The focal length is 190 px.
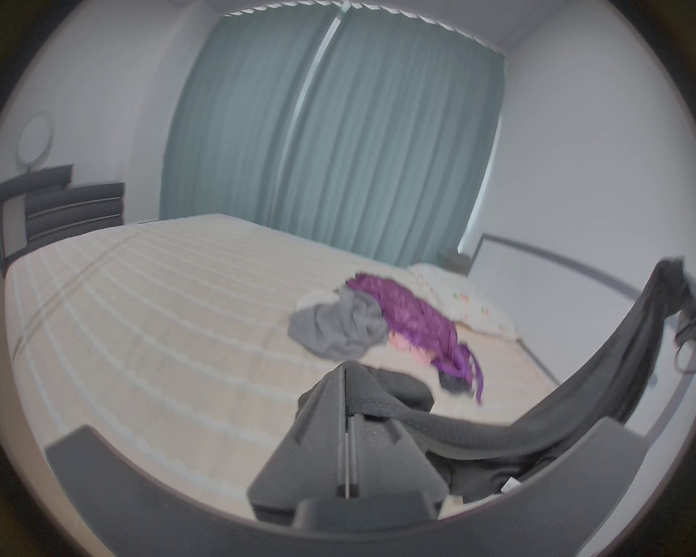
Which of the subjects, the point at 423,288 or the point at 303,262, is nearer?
the point at 303,262

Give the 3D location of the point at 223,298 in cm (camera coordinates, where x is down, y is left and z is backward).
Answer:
(5.0, 30.8, -41.3)

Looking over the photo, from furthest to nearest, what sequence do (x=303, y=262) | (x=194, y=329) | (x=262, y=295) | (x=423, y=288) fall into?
(x=423, y=288) → (x=303, y=262) → (x=262, y=295) → (x=194, y=329)

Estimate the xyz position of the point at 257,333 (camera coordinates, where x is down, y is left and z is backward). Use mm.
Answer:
(114, 184, -356)

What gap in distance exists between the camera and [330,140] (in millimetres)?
1293

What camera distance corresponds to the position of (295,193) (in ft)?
4.80

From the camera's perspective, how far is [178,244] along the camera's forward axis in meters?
0.58

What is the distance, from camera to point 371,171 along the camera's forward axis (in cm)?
136.1

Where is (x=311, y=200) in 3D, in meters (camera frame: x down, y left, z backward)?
(-0.647, 0.296, -1.476)

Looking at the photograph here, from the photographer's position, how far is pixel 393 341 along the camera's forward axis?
1.539ft

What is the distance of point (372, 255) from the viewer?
1595 millimetres

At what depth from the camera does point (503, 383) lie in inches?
16.06

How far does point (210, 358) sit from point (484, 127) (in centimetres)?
219.4

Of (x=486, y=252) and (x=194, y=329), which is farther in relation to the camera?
(x=486, y=252)

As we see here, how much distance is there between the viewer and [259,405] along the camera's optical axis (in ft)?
0.74

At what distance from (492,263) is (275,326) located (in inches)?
49.45

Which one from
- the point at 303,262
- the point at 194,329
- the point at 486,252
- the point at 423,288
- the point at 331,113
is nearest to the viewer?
the point at 194,329

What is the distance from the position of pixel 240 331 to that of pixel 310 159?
1.48 m

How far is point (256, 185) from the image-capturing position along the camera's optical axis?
145.3cm

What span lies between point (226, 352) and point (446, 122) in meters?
1.97

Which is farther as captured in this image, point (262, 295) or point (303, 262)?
point (303, 262)

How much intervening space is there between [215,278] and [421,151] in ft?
5.31

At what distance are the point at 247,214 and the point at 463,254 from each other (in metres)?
1.93
